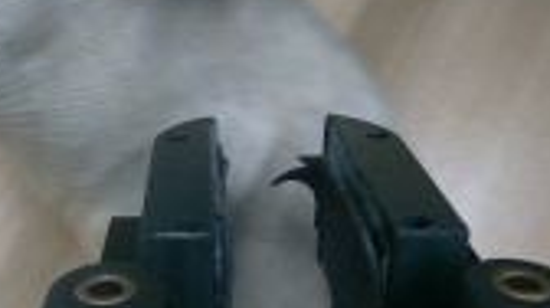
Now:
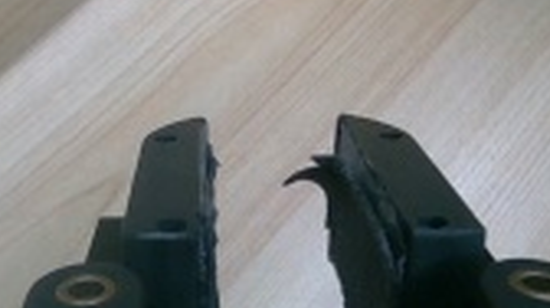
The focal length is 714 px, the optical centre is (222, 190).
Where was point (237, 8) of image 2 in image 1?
out of view
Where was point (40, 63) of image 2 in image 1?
out of view
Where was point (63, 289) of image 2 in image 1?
on the gripper
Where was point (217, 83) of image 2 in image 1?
out of view
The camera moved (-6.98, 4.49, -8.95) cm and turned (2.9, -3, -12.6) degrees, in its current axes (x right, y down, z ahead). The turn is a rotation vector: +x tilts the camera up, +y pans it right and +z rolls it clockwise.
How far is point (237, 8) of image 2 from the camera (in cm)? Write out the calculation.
In image 1: out of view, so can't triangulate
Estimated depth: about 21.7 cm
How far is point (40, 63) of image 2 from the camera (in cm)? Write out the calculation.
In image 1: out of view, so can't triangulate
Estimated depth: about 19.9 cm
